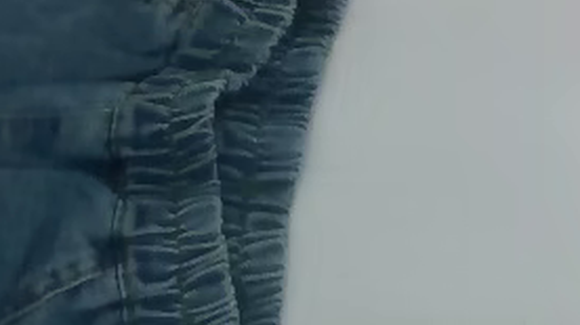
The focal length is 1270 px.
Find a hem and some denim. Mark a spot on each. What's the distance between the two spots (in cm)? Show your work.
Hem: pixel (209, 141), depth ≈ 51.2 cm
Denim: pixel (55, 166), depth ≈ 51.4 cm
Offset in the image plane ≈ 6.2 cm
Depth offset = 51.4 - 51.2 = 0.2 cm
Straight-line distance = sqrt(offset in the image plane^2 + depth offset^2) = sqrt(6.2^2 + 0.2^2) = 6.2 cm
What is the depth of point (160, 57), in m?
0.546
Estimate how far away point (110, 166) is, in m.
0.513
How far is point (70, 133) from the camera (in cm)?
51.5
